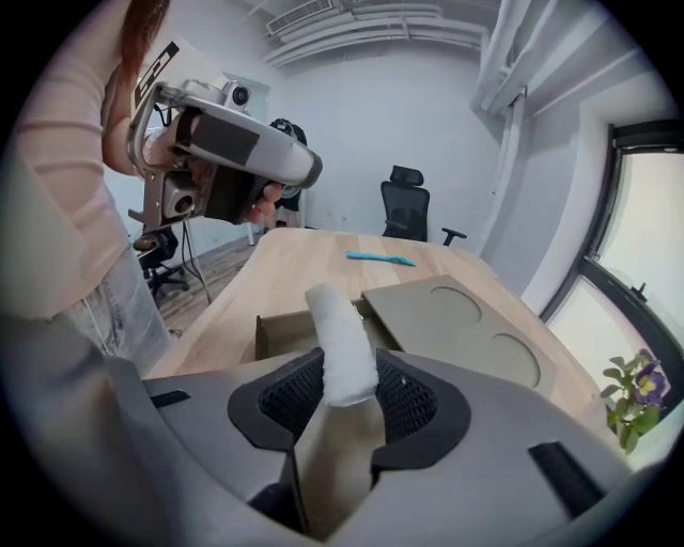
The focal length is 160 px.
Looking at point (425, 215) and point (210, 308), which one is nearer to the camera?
point (210, 308)

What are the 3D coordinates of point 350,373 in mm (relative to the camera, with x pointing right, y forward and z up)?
(1, 92, -65)

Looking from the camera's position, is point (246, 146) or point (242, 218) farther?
point (242, 218)

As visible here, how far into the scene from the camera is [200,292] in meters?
1.137

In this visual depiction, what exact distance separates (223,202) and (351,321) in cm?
14.7

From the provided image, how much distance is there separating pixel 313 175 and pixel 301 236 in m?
0.412

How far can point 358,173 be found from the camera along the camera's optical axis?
1867 millimetres

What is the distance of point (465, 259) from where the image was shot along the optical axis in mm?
495

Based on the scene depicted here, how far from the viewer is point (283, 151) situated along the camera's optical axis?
2.86 inches

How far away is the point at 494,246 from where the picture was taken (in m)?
1.237

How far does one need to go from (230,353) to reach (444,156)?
2129 millimetres

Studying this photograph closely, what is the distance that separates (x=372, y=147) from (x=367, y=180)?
0.398 metres

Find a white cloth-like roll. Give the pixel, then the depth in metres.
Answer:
(337, 332), 0.106 metres

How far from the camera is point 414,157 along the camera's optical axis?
4.939 feet

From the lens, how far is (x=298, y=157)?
0.079 meters

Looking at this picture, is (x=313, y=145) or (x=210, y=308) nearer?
(x=210, y=308)

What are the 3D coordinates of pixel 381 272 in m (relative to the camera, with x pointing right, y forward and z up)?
(0.071, 0.346, -0.003)

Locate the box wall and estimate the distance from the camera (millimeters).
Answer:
(280, 330), 177 millimeters

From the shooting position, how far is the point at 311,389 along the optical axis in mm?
83
